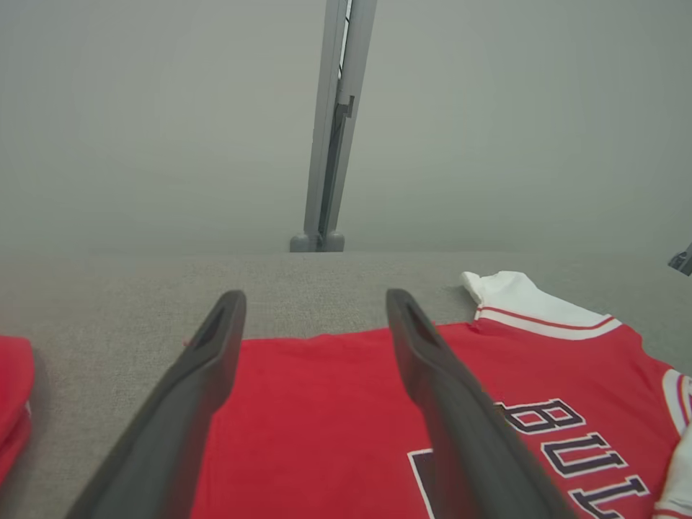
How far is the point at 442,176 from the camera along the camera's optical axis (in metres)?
0.73

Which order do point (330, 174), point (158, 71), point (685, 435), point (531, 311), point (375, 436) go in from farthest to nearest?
point (330, 174) → point (158, 71) → point (531, 311) → point (685, 435) → point (375, 436)

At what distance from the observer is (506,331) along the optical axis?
0.34 m

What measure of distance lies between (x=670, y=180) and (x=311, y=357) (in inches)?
39.13

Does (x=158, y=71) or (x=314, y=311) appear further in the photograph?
(x=158, y=71)

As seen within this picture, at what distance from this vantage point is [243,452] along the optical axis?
207 mm

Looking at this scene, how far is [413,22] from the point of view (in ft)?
1.85

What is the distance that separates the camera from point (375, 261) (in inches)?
17.62

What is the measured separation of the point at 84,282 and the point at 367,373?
29.2 centimetres

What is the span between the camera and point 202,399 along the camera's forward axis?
69mm

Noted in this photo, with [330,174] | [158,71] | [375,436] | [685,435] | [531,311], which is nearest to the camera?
[375,436]

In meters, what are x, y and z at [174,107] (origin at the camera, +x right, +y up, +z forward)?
(-0.268, 0.237, 0.540)

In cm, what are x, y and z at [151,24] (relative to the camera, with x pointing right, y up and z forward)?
(-26.9, 32.8, 47.6)

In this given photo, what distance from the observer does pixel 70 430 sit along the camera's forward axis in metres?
0.20

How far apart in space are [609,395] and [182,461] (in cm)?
34.7

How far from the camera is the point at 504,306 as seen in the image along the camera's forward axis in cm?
35.8

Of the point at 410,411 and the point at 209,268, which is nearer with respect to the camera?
the point at 410,411

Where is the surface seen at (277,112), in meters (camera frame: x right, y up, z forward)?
(-0.113, 0.240, 0.583)

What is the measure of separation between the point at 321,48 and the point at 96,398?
1.787 ft

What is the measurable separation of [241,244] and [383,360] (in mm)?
493

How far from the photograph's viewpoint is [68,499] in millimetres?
167

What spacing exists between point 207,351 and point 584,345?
0.37 metres

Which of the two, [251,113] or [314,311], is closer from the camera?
[314,311]
